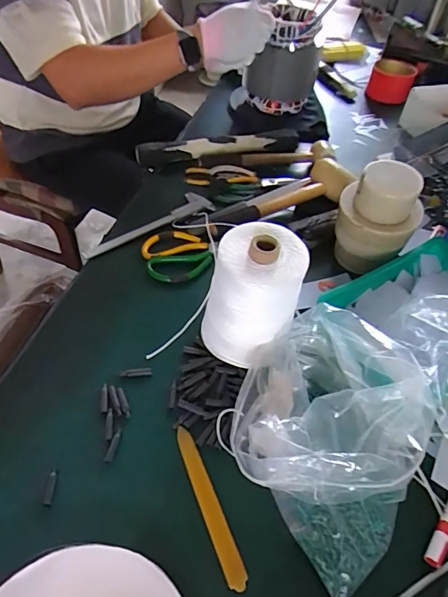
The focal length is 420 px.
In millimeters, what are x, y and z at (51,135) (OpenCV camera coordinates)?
(-415, -392, 1020)

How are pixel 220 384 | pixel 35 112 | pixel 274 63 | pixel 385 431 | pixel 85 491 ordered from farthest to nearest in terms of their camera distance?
1. pixel 35 112
2. pixel 274 63
3. pixel 220 384
4. pixel 85 491
5. pixel 385 431

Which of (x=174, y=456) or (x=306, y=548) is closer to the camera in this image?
(x=306, y=548)

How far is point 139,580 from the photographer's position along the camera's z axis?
1.234 ft

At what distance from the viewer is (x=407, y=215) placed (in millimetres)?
566

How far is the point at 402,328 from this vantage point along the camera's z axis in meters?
0.462

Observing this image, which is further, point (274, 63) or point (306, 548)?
point (274, 63)

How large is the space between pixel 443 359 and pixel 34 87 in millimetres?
960

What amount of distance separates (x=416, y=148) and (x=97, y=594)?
839 mm

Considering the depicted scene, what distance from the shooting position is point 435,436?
19.24 inches

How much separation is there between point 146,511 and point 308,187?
1.836 feet

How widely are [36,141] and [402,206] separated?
88.0 cm

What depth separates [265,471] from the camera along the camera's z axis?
397 millimetres

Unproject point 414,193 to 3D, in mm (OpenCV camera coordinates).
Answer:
(239, -132, 531)

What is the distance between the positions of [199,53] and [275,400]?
60.3 centimetres

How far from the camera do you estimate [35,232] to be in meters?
1.728

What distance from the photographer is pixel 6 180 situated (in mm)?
1146

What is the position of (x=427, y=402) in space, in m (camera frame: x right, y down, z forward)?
(0.188, 0.097, 0.392)

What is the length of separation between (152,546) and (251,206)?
0.510m

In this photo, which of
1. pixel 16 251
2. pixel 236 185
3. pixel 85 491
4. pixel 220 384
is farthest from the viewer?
pixel 16 251

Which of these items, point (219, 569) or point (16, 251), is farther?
point (16, 251)

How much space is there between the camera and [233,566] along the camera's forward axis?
40.5cm

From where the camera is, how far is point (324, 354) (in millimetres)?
505
